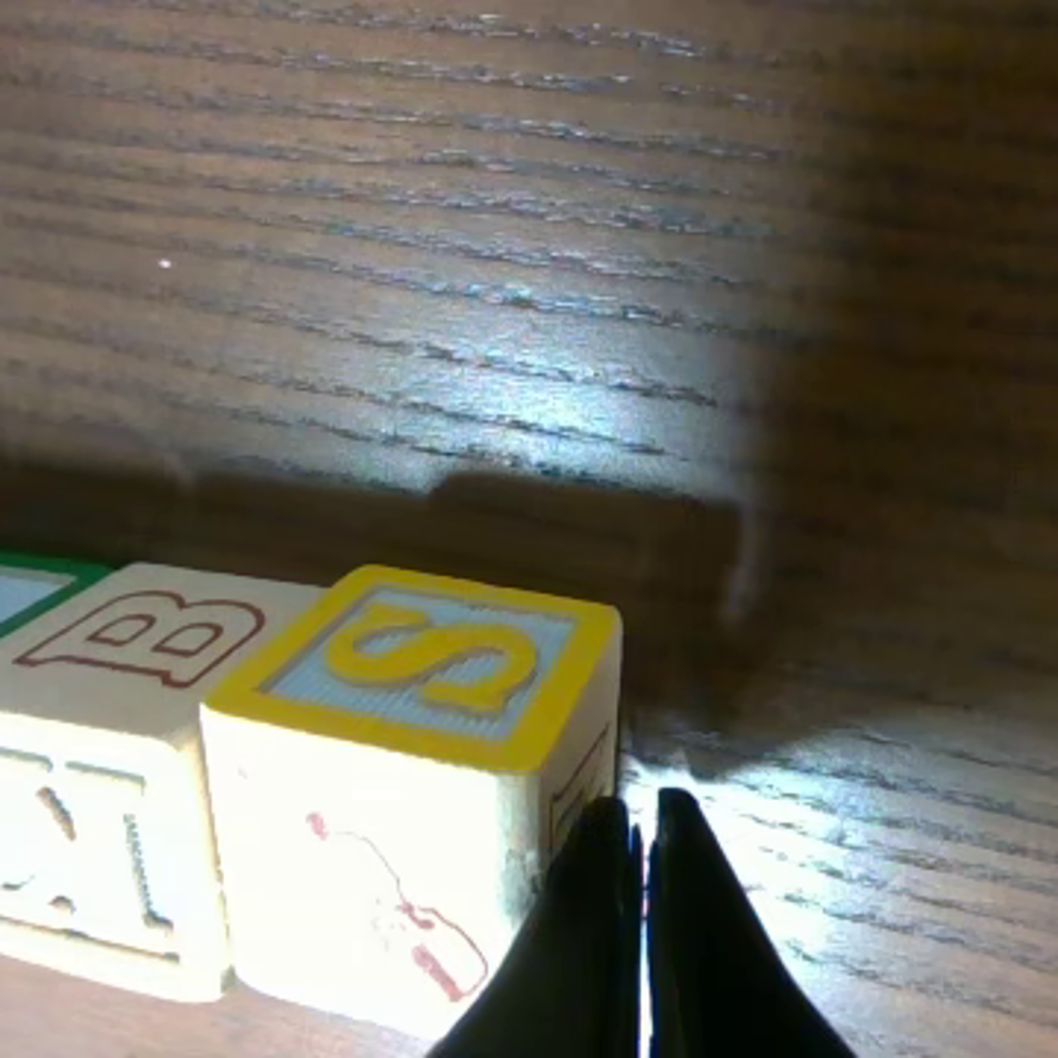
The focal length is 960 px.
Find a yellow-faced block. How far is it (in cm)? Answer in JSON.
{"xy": [409, 730], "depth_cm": 7.6}
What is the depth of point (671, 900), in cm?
7.1
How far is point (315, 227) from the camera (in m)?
0.091
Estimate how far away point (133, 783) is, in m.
0.081
